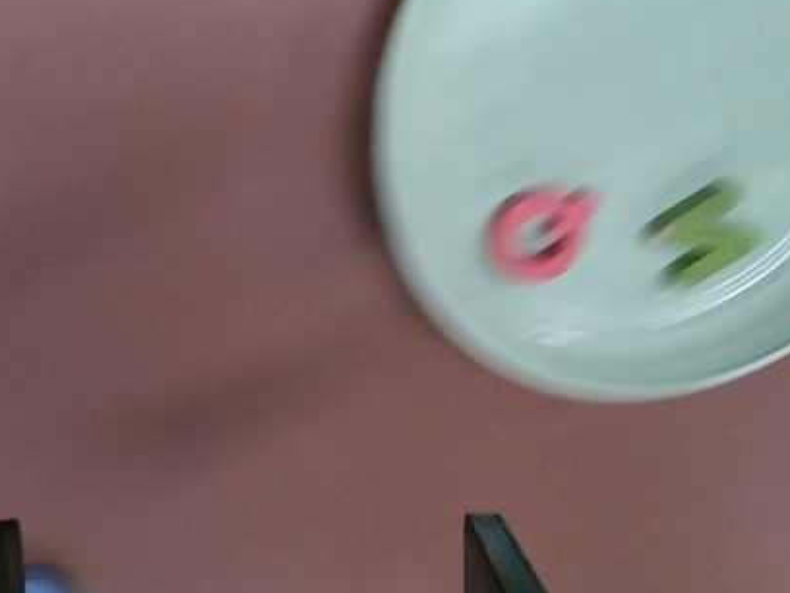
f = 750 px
[request] How far is the pale green plate at column 597, row 22 laterally from where the fingertips are? (in m)
[reply] The side offset from the fingertips to the pale green plate at column 597, row 22 works out to 0.110 m to the right.
[request] How much approach distance remains between the fingertips and the pale green plate at column 597, row 22? (in m)
[reply] The remaining forward travel before the fingers are even with the pale green plate at column 597, row 22 is 0.092 m.
